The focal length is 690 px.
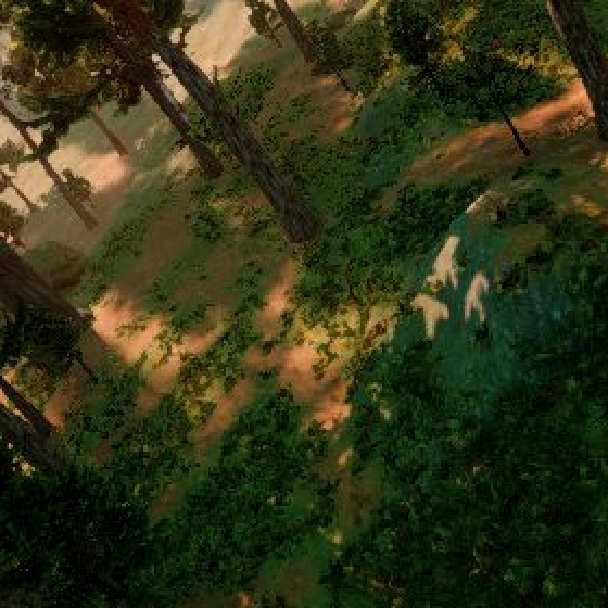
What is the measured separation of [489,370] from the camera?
41.6 feet

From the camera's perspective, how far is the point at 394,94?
85.3 feet

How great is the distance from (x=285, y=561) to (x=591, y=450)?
766 cm

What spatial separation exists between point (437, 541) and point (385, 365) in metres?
5.49

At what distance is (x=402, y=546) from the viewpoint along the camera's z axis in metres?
12.5

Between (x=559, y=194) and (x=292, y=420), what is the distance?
8.37 metres

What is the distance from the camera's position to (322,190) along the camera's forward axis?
26540mm

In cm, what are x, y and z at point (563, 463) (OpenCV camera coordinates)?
(347, 210, 968)

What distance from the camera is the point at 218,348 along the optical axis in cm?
2266

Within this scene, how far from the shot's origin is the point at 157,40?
70.1 feet

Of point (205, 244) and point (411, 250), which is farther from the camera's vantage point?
point (205, 244)

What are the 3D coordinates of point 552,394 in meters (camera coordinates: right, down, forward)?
(4.12, 1.45, 11.92)

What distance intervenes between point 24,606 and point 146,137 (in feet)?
154

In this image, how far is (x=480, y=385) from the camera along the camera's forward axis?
1274 centimetres

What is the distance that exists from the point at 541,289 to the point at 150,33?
1510cm

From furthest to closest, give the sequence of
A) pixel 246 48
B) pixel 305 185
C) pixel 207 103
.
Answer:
pixel 246 48
pixel 305 185
pixel 207 103

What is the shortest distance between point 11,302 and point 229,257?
9.39m

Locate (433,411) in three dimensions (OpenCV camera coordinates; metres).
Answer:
(2.53, 2.07, 14.10)

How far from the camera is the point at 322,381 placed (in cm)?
1842

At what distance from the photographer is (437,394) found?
1395 centimetres

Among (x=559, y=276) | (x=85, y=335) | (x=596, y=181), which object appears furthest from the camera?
(x=85, y=335)

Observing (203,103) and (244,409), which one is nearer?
(244,409)

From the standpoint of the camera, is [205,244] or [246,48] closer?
[205,244]
